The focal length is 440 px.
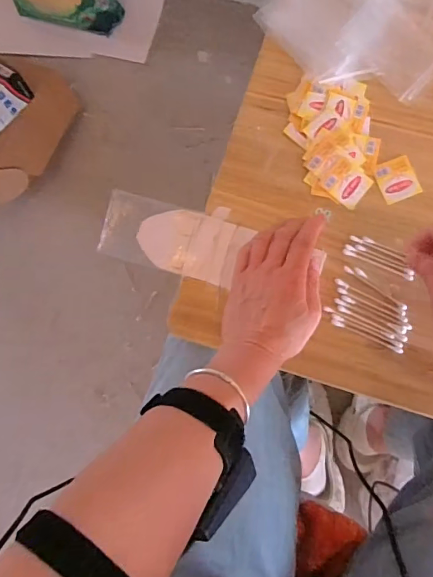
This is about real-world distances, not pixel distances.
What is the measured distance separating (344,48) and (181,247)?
27.7cm

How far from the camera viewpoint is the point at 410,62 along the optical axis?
462mm

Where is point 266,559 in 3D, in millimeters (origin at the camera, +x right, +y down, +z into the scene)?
(49, 245, 419)

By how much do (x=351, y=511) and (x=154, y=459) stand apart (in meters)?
0.730

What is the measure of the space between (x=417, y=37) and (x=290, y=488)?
0.508 metres

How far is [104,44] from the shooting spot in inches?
51.55

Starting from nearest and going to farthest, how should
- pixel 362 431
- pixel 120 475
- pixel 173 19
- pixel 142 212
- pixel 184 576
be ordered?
pixel 120 475 → pixel 184 576 → pixel 142 212 → pixel 362 431 → pixel 173 19

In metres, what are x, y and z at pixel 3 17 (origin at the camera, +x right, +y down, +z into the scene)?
(-0.738, -0.957, 1.588)

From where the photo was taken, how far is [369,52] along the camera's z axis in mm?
450

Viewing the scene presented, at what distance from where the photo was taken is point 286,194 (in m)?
0.474

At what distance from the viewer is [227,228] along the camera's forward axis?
468 millimetres

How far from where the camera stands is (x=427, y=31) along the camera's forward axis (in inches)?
17.79

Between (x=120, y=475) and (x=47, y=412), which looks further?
(x=47, y=412)

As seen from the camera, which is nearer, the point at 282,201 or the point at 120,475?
the point at 120,475

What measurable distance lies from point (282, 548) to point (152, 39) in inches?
52.66

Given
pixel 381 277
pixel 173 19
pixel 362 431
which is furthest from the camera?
pixel 173 19

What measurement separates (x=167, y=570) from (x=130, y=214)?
0.337 meters

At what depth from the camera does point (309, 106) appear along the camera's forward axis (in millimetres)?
456

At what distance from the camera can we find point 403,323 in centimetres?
42.6

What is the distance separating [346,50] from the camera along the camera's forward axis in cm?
44.4

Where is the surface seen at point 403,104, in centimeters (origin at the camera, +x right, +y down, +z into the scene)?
(20.8, -20.5, 45.3)

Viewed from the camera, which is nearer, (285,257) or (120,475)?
(120,475)

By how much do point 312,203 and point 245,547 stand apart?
0.338 metres
